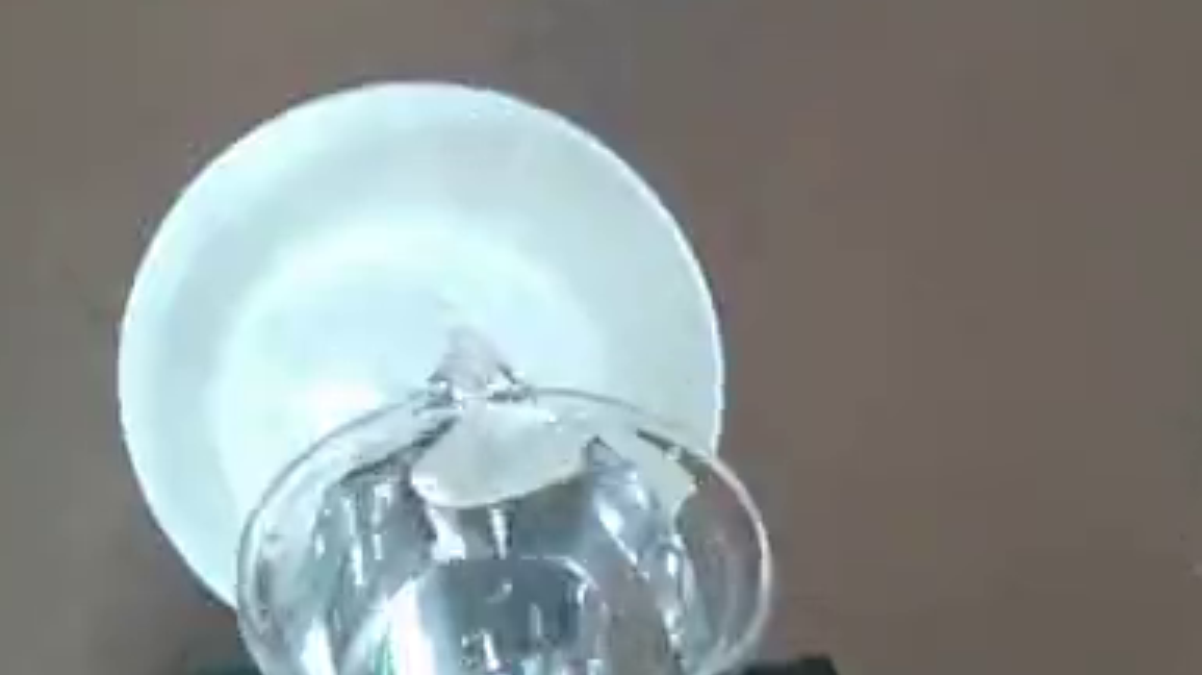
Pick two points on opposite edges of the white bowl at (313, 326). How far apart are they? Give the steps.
Physical size ≈ 11.7 cm
Edge pixels: (121, 401), (676, 222)
Apparent size = sqrt((676 - 121)^2 + (401 - 222)^2) = 583 px
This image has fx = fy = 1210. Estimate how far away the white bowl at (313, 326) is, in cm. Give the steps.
Distance from the camera = focal length * physical size / apparent size = 1210 * 11.7 / 583 = 24.3 cm
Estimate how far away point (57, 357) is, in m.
0.27
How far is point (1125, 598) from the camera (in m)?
0.31
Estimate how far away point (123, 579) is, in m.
0.26
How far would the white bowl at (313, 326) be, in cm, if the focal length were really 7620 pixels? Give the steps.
Distance from the camera = focal length * physical size / apparent size = 7620 * 11.7 / 583 = 152.9 cm
